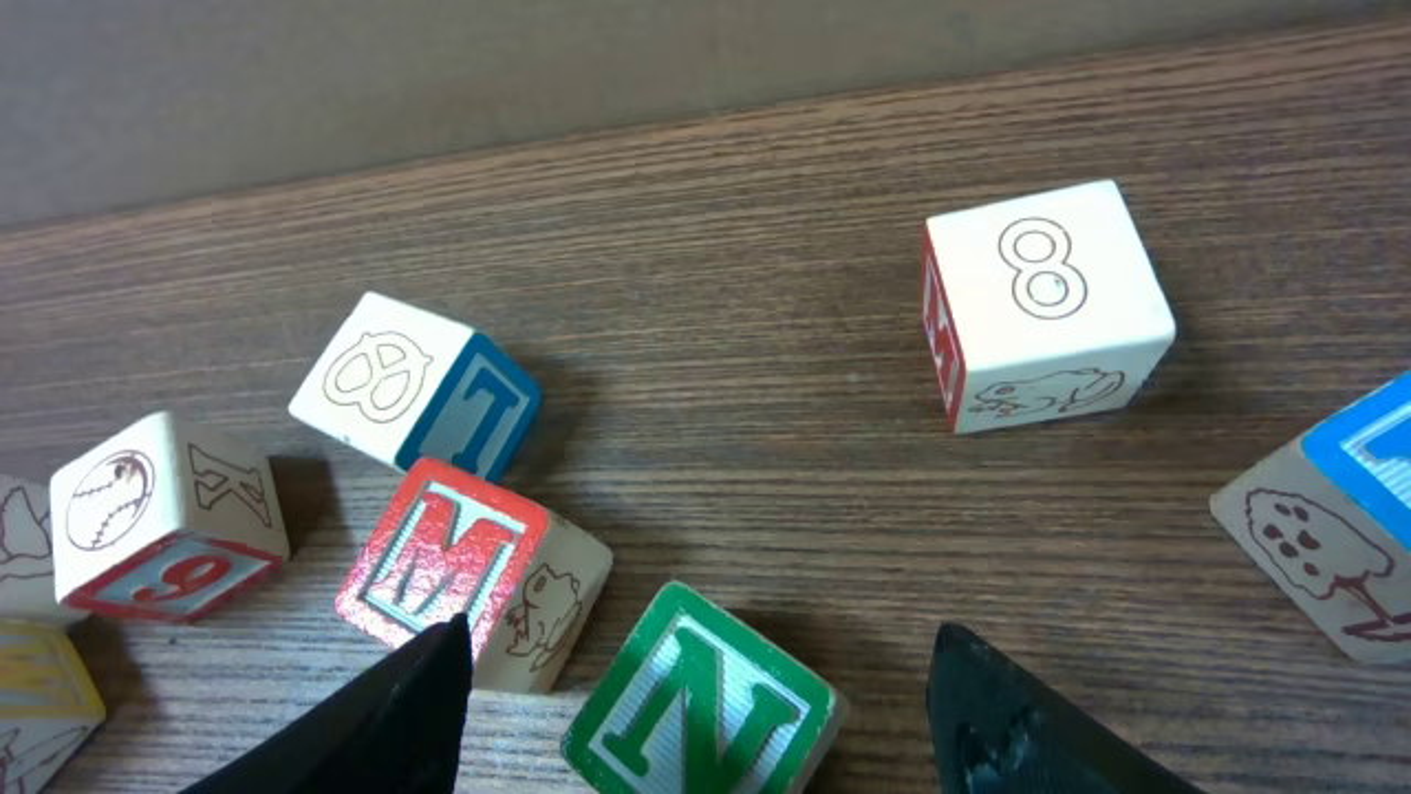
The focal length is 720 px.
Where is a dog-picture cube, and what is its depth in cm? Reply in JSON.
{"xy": [164, 503], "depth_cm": 13.7}
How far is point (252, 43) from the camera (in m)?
0.17
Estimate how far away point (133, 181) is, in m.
0.22
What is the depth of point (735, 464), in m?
0.14
